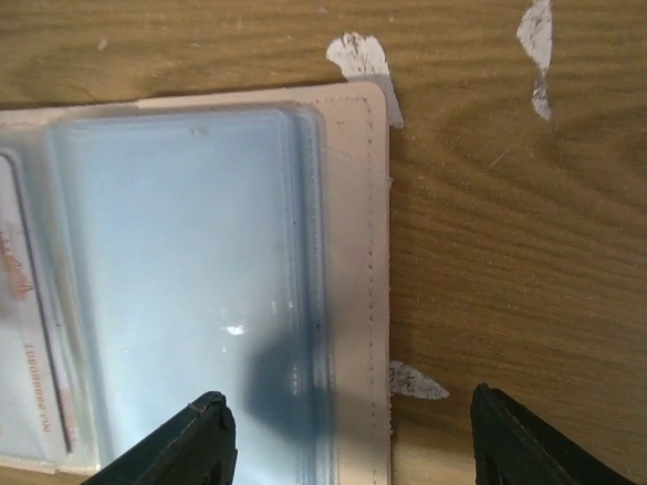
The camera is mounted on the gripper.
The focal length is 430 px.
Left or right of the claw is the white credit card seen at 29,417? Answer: left
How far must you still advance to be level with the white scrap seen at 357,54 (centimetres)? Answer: 3.0
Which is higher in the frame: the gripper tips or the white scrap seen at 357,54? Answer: the white scrap seen at 357,54
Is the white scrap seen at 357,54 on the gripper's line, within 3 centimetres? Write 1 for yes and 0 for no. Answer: 0
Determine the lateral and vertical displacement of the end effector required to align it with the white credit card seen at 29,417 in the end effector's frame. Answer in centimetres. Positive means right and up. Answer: (-9.3, -2.1)
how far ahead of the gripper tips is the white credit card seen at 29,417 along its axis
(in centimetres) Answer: 2.0
